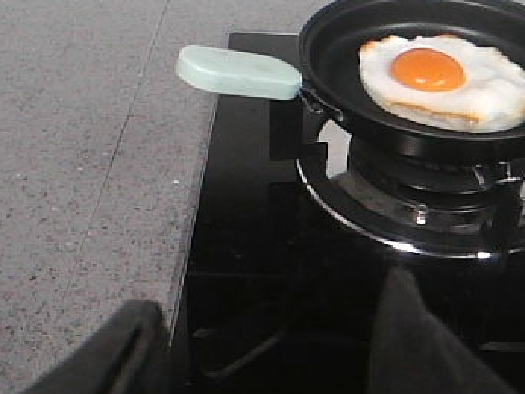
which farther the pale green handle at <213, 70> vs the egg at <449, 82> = the egg
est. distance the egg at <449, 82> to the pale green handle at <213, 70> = 15 cm
